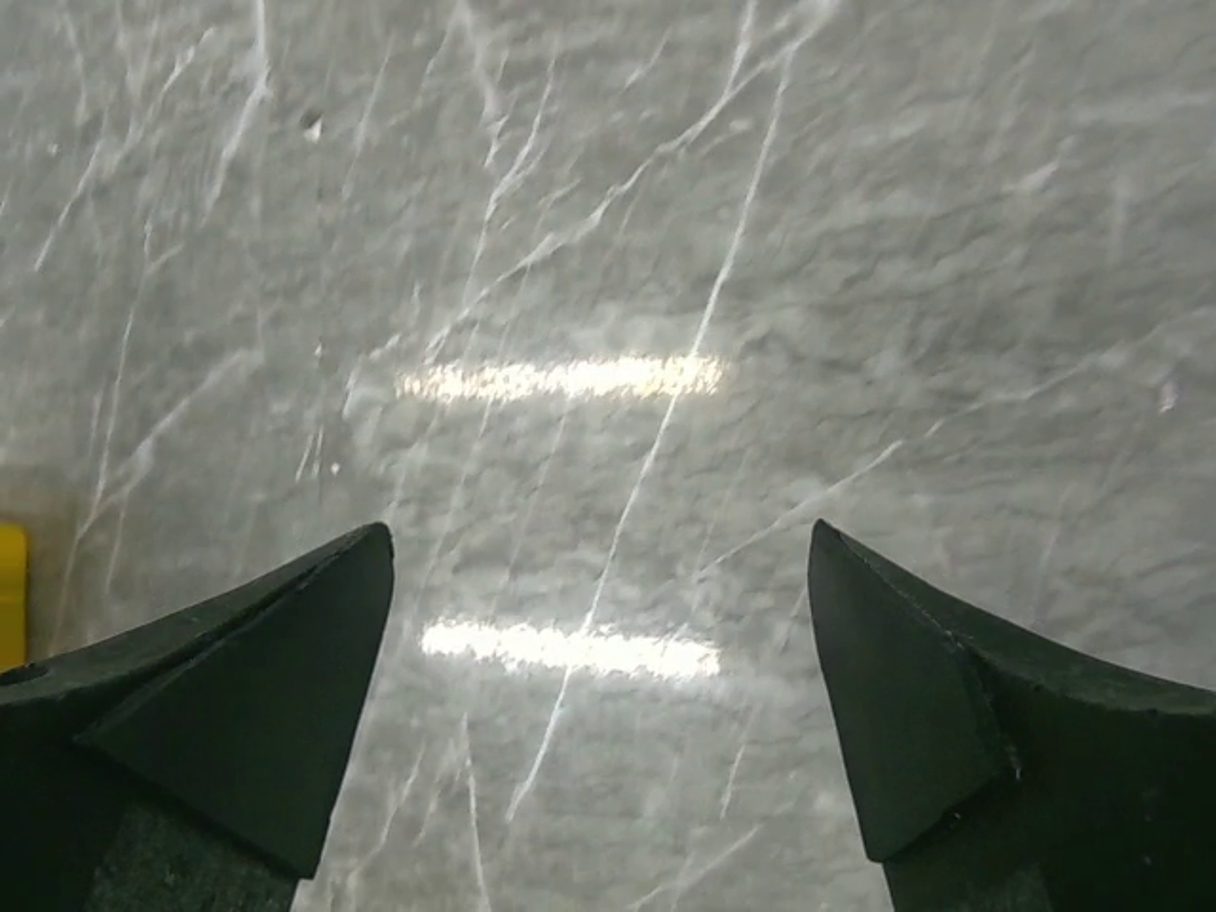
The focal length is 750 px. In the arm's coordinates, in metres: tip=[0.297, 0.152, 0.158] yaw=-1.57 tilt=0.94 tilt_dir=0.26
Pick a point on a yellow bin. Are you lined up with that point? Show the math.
Yellow bin: pixel (14, 551)
Going straight down, the gripper lands at: (743, 508)
Error right in the image ≈ -0.396 m
Error up in the image ≈ -0.030 m
Image right, in the arm's axes = (cos(yaw), sin(yaw)) = (cos(-1.57), sin(-1.57)) = (0.001, -1.000)
Image up, in the arm's axes = (-sin(yaw), cos(yaw)) = (1.000, 0.001)
Move = error right · image right + error up · image up = -0.396 · (0.001, -1.000) + (-0.030) · (1.000, 0.001) = (-0.030, 0.396) m
Target = tip + move = (0.297, 0.152) + (-0.030, 0.396) = (0.267, 0.548) m
Length of the move = √((-0.030)² + 0.396²) = 0.397 m
Lined up (within 0.02 m)? 0.397 ≥ 0.02, so no
